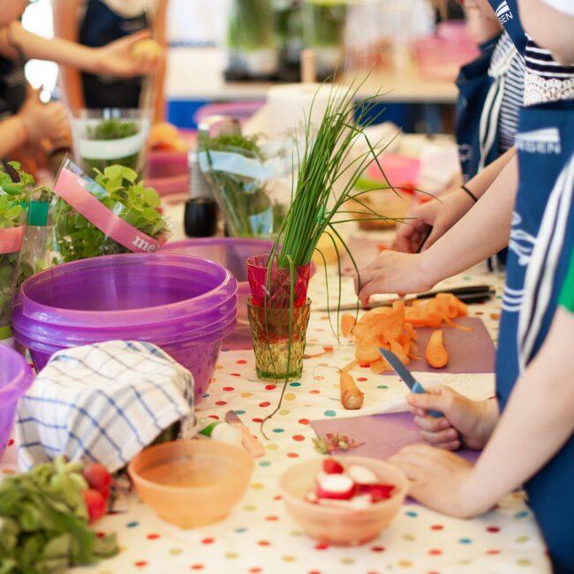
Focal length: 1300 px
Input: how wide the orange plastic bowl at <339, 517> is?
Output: 0.4 ft.
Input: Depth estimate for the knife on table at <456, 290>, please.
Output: 6.4 ft.
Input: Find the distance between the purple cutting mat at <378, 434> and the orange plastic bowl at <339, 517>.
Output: 0.8 ft.
